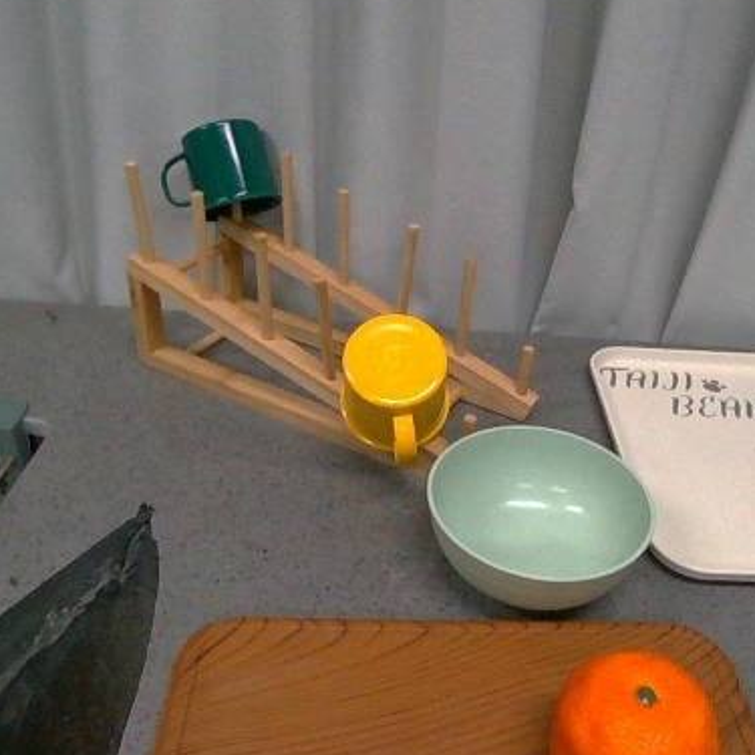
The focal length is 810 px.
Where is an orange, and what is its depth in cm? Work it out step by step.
Pixel: (635, 749)
Endpoints: (550, 745), (719, 745)
Apparent span = 719 − 550 = 169 px
Actual span ≈ 7.1 cm
Depth = focal length × actual span ÷ apparent span = 810 × 7.1 ÷ 169 = 34.0 cm
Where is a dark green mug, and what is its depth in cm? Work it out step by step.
Pixel: (226, 162)
Endpoints: (204, 126), (225, 212)
Apparent span = √((225 − 204)² + (212 − 126)²) = 89 px
Actual span ≈ 7.1 cm
Depth = focal length × actual span ÷ apparent span = 810 × 7.1 ÷ 89 = 64.6 cm
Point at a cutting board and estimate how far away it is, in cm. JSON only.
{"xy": [353, 745], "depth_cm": 38.9}
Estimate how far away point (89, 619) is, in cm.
8.0
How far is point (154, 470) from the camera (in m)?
0.573
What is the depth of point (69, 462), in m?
0.577
